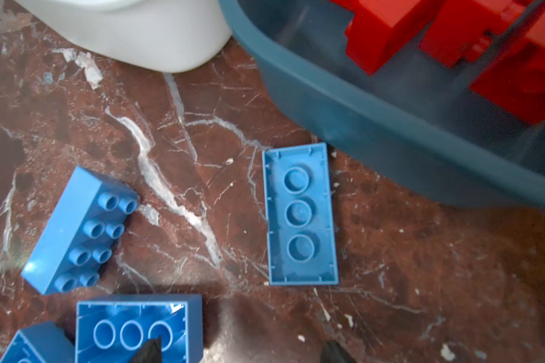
Q1. Using the white tub located at column 162, row 30 as the anchor, say whether the red lego located at column 393, row 14 is right or left of it in the image.
A1. Right

Q2. Would the fingertips undershoot the level of the white tub located at column 162, row 30 were the gripper moved 20 centimetres forward along its axis? Write 1 for yes and 0 for no.
A2. 0

